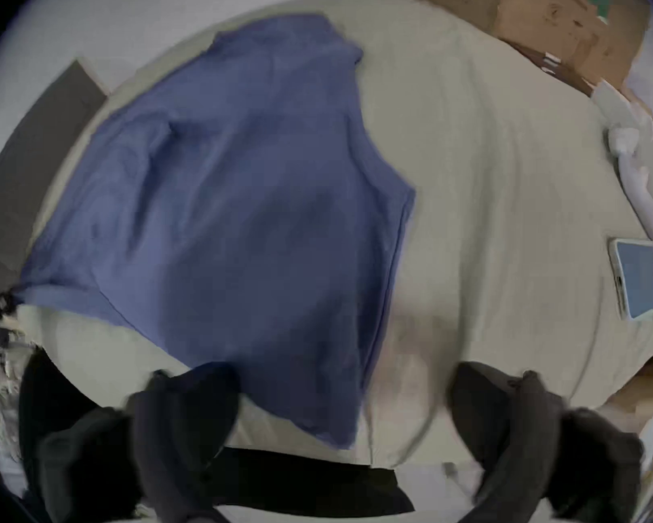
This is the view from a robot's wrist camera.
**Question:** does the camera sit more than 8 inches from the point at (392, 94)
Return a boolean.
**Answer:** false

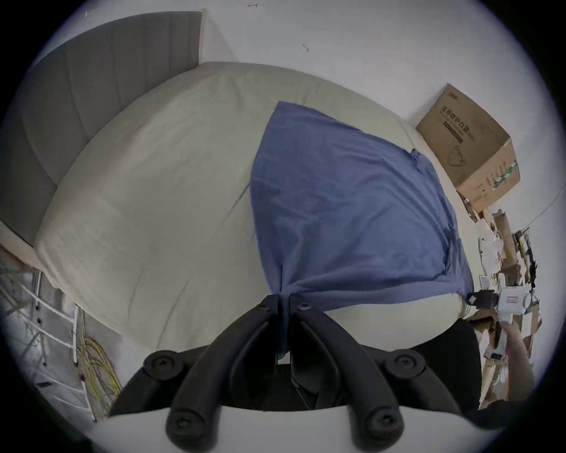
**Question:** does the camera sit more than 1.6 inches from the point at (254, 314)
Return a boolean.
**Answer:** true

